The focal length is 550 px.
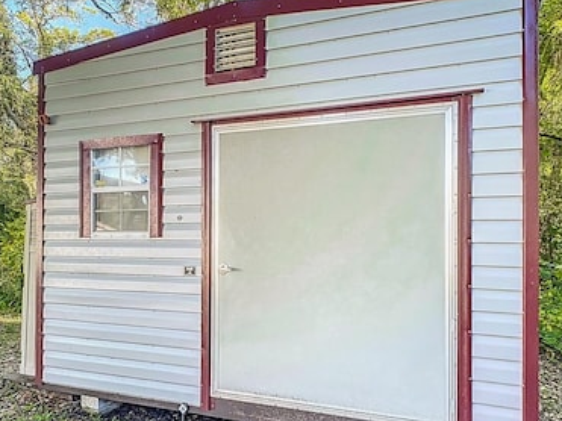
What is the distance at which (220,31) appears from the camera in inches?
136

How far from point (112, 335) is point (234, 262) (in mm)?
1054

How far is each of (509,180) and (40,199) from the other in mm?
3152

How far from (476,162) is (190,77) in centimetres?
180

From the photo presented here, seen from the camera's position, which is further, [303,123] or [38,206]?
[38,206]

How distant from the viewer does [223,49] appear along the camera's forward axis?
11.2 feet

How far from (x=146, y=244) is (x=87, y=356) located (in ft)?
3.07

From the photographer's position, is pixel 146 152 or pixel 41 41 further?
pixel 41 41

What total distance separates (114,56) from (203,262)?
5.12 feet

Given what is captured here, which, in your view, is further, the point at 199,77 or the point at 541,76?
the point at 541,76

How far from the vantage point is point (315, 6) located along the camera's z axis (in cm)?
319

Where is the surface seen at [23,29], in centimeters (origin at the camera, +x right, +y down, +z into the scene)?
(-404, -283, 858)

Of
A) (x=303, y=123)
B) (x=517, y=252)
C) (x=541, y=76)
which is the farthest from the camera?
(x=541, y=76)

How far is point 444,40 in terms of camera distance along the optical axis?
115 inches

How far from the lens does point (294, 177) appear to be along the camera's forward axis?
10.5ft

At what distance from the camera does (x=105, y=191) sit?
3.77m

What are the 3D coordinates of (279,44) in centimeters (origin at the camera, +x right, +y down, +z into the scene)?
(-1, -97, 328)

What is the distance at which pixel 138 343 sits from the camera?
3572mm

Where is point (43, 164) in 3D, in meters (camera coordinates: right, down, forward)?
(-1.75, -0.34, 3.99)

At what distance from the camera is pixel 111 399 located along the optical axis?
143 inches

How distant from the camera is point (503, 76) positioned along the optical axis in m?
2.78

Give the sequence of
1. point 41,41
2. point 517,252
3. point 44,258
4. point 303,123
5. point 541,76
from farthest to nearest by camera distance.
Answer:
point 41,41
point 541,76
point 44,258
point 303,123
point 517,252

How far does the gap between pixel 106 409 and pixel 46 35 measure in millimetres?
6902
